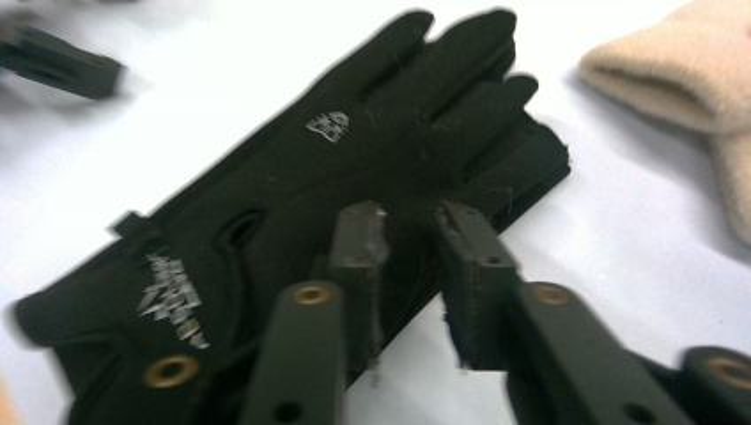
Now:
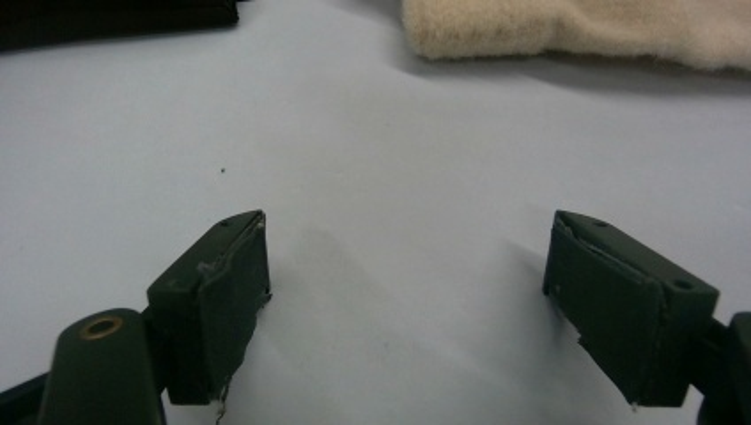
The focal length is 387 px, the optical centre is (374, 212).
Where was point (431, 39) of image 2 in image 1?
out of view
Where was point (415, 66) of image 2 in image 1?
[731, 246]
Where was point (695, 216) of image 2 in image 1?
out of view
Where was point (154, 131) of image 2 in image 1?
hidden
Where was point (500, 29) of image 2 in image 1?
out of view
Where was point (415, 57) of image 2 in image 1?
[729, 235]
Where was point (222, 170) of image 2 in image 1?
hidden
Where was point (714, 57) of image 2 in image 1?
out of view
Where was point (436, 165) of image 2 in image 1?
out of view
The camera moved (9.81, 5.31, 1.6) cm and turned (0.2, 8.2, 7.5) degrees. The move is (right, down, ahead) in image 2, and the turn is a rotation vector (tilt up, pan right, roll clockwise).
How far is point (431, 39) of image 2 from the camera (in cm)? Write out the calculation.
In image 1: out of view, so can't triangulate
Depth ≈ 13.3 cm
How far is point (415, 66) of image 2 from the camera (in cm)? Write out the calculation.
In image 1: (731, 246)
Lens distortion: small
Without the rotation = (731, 246) rotated by (-0.2, -8.2, -7.5) degrees = (641, 205)
Shift in x = 641 − 415 = 226 px
Pixels from centre = 641 − 374 = 267 px
Depth = (focal length × move right − pixels from centre × move ahead) ÷ shift = (387 × 9.81 − 267 × 1.6) ÷ 226 = (3796.47 − 427.2) ÷ 226 = 3369.27 ÷ 226 = 14.9 cm
